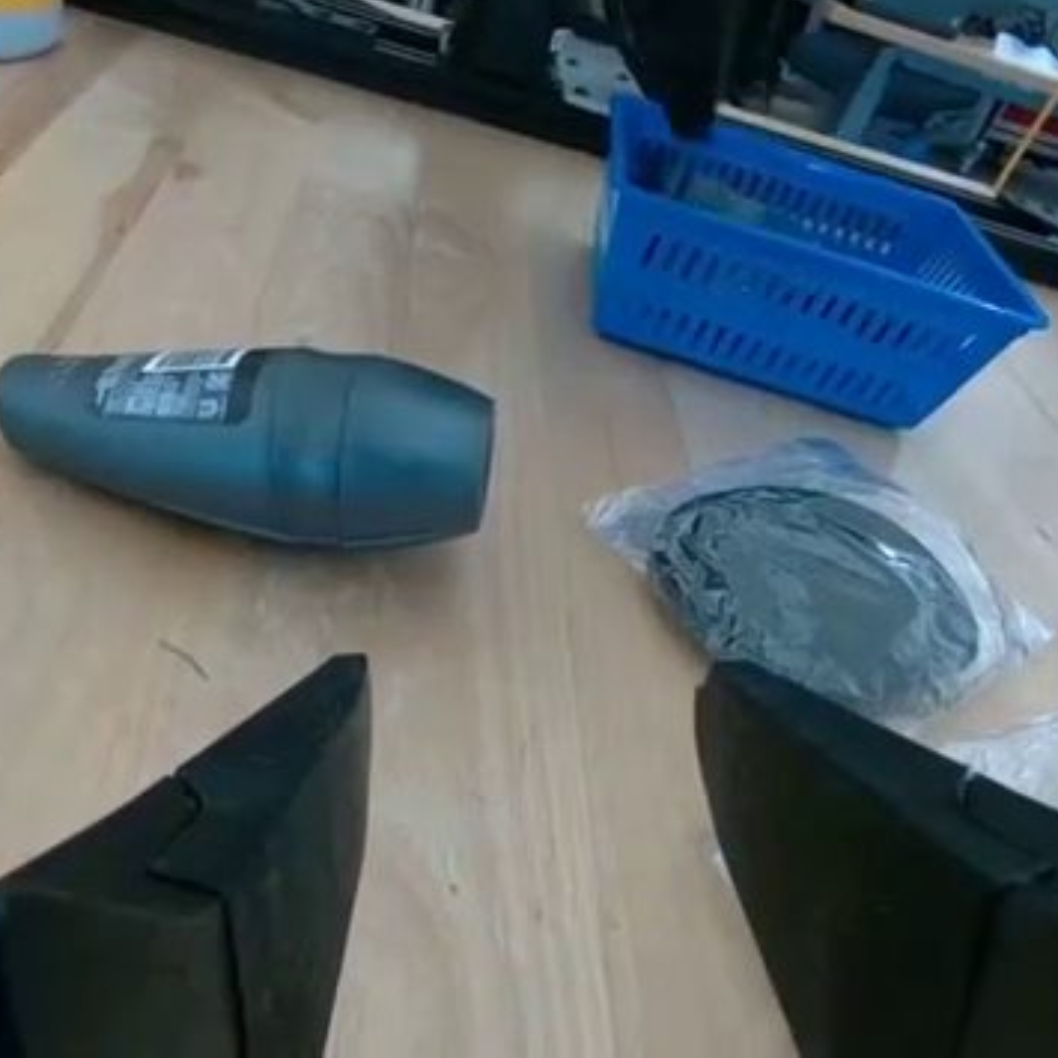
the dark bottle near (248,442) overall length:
10 cm
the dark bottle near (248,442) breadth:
4 cm
